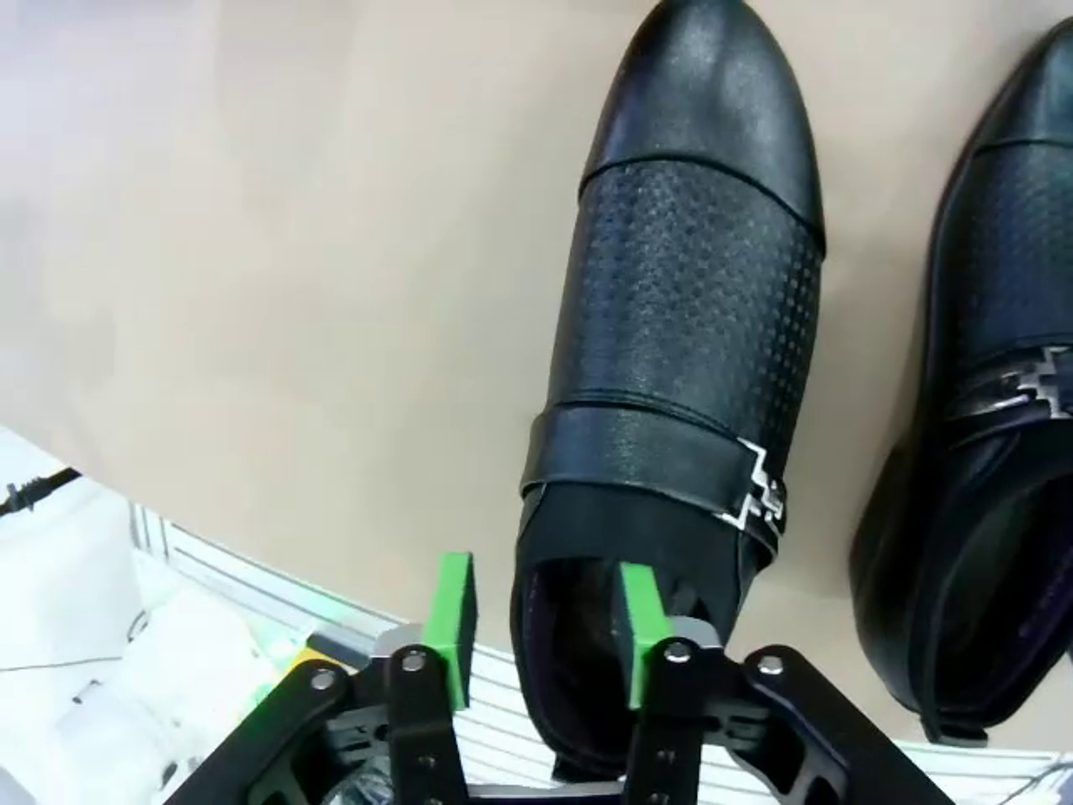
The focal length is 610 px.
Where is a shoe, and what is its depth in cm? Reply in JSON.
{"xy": [688, 334], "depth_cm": 15.8}
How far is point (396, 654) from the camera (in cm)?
10.3
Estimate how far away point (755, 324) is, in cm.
16.1
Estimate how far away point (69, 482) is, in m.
0.67
